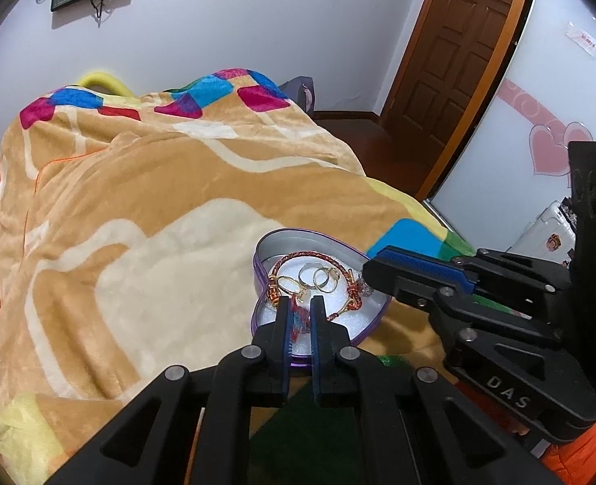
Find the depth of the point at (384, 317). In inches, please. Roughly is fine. It's about 7in away.
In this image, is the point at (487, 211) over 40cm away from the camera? yes
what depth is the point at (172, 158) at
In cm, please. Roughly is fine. 22cm from the camera.
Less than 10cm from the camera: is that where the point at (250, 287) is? no
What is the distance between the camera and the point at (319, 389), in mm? 67mm.
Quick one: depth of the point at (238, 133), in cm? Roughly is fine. The depth is 47cm.
